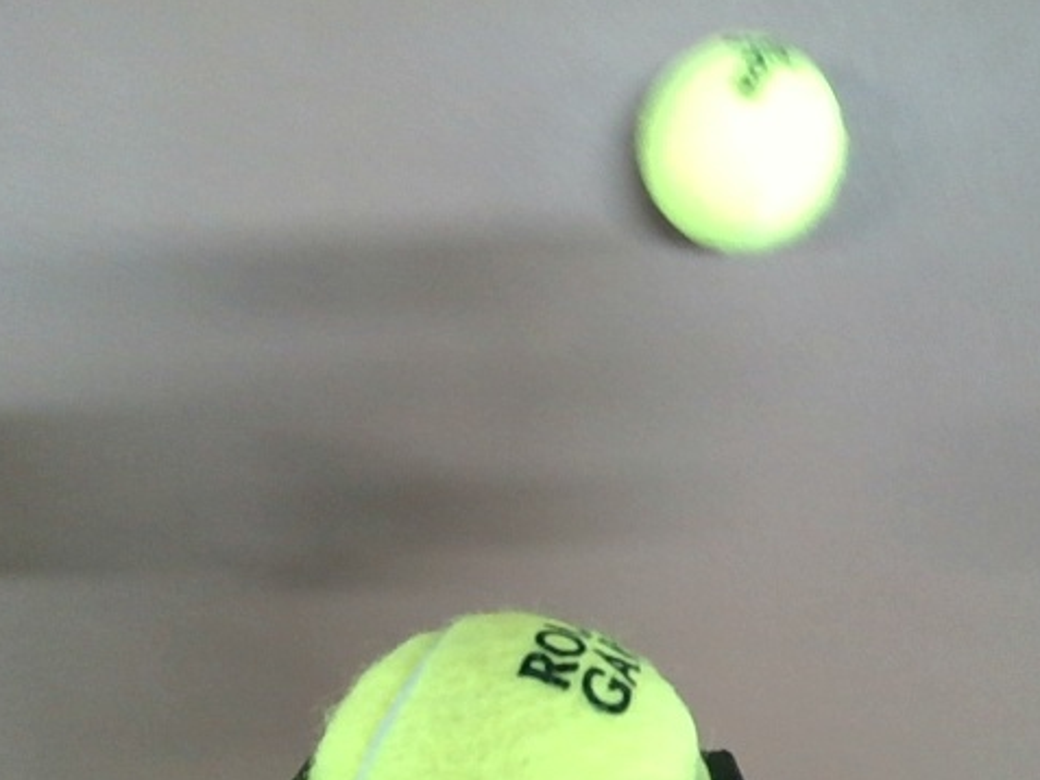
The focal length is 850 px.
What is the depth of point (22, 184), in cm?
33.0
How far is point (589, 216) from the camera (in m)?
0.328
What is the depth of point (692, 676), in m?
0.395
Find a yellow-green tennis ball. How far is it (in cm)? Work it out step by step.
Pixel: (742, 136)
Endpoints: (742, 35), (742, 251)
Size in pixels = 251 - 35 = 216 px
True size: about 6.9 cm
Depth = focal length * true size / size in pixels = 850 * 6.9 / 216 = 27.2 cm
